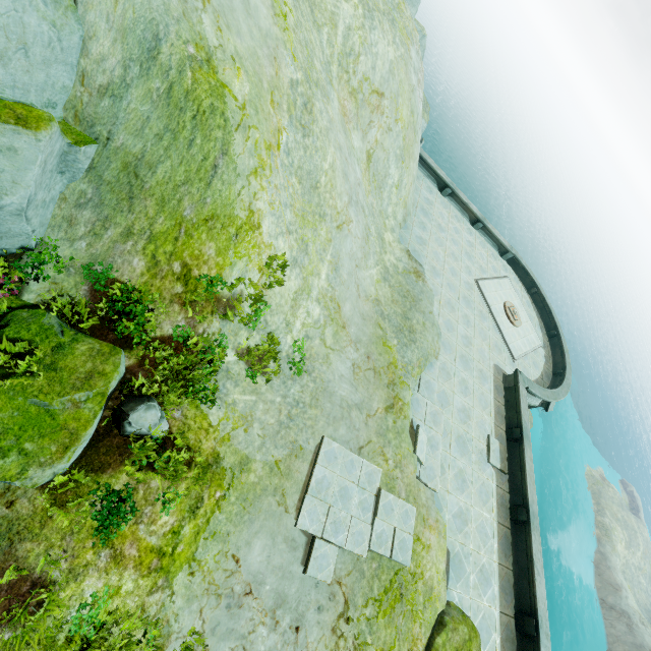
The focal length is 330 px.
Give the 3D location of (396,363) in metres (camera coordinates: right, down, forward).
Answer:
(2.79, 1.51, 12.85)

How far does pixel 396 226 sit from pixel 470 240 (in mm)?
8875

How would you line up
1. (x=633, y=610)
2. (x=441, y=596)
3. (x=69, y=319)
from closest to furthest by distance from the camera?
(x=69, y=319) < (x=441, y=596) < (x=633, y=610)

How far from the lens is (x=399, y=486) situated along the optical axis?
10.6 meters

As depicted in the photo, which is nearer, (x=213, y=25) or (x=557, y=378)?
(x=213, y=25)

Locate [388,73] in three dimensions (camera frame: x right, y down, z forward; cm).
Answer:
(264, -1062, 1373)

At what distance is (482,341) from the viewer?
62.1 feet

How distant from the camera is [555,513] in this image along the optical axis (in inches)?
1574

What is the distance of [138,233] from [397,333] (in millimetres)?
10000

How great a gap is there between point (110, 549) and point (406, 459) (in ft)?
28.6

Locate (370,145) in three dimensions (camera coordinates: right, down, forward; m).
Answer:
(2.00, -7.93, 14.38)

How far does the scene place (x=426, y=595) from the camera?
31.8ft

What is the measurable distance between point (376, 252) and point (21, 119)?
465 inches

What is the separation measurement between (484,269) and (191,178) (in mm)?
21769

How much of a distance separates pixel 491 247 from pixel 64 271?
26.9m

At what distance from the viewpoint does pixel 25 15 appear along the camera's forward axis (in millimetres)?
4180

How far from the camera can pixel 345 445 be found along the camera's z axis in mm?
9984

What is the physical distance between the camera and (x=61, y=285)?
6547 millimetres

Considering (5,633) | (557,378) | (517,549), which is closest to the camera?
(5,633)

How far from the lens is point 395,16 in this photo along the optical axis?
15195 millimetres

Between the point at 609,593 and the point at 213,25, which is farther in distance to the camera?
the point at 609,593

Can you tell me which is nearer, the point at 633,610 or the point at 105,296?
the point at 105,296

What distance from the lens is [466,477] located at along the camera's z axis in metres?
13.6
